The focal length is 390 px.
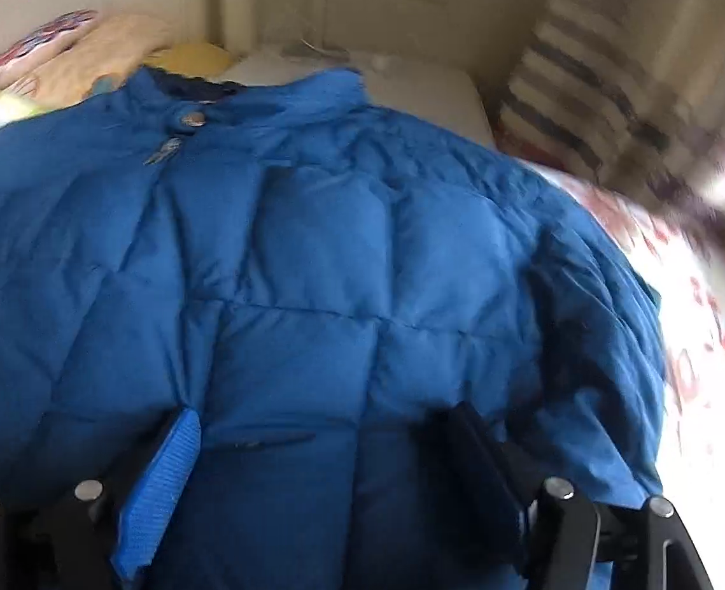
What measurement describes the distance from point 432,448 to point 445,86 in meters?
0.808

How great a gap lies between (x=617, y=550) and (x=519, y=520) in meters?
0.027

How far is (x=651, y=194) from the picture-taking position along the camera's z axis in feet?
0.986

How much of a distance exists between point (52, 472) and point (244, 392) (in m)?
0.065

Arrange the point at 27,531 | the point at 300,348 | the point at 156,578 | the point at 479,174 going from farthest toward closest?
1. the point at 479,174
2. the point at 300,348
3. the point at 156,578
4. the point at 27,531

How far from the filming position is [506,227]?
0.533ft

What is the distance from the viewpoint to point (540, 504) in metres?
0.068

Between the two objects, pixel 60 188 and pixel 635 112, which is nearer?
pixel 60 188

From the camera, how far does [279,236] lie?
0.136 m

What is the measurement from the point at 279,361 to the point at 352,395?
0.023 m

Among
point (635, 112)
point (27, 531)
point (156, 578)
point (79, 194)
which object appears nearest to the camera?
point (27, 531)

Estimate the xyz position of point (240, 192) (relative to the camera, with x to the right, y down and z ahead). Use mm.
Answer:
(-48, -42, 150)

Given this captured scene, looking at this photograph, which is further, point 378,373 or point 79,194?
point 79,194

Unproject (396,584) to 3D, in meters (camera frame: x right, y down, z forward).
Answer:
(0.010, 0.071, 0.078)

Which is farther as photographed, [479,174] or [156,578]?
[479,174]

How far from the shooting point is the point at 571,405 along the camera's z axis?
0.111 m

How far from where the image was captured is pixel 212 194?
0.147 metres

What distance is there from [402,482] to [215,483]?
0.050 metres

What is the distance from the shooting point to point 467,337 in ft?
0.412

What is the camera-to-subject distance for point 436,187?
17.0 centimetres

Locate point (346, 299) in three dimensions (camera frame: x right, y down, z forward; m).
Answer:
(-0.005, 0.001, 0.124)

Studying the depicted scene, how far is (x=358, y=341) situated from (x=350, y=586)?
0.228 ft

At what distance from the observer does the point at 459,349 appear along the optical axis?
0.123 m
